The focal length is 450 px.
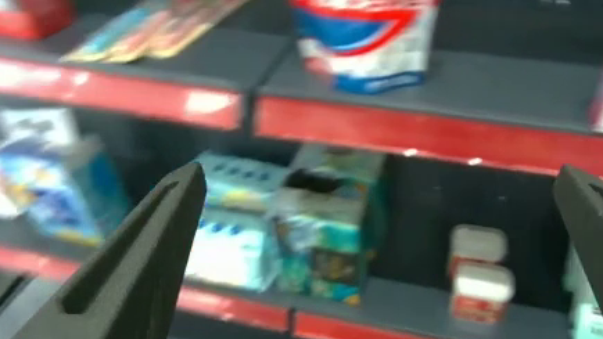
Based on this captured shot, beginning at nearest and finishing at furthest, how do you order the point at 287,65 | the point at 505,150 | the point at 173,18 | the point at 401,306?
the point at 505,150
the point at 287,65
the point at 173,18
the point at 401,306

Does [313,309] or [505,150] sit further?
[313,309]

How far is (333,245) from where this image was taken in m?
0.691

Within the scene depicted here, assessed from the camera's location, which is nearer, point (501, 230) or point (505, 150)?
point (505, 150)

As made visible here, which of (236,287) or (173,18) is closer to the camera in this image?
(173,18)

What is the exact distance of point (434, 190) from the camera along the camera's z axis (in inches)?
32.30

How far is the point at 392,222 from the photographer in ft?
2.863

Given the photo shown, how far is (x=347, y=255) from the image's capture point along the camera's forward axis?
2.275 feet

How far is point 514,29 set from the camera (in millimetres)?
562

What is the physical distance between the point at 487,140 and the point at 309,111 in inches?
7.03

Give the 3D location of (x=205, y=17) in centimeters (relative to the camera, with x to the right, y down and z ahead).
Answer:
(-12.3, -19.8, 62.1)

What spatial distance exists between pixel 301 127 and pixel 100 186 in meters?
0.568

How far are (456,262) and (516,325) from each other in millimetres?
141

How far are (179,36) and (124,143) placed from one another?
19.59 inches

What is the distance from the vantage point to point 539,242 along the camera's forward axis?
764mm

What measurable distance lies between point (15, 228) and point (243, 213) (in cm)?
48.7

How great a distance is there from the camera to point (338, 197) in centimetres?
69.3

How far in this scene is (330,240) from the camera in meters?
0.686

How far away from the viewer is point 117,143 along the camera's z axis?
3.333ft

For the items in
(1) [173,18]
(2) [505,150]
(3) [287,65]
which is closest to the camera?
(2) [505,150]

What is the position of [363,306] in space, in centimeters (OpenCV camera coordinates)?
(10.7, 23.7, 76.0)

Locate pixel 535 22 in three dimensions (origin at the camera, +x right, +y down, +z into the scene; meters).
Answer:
(0.306, -0.192, 0.574)

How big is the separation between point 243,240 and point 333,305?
19.3 centimetres
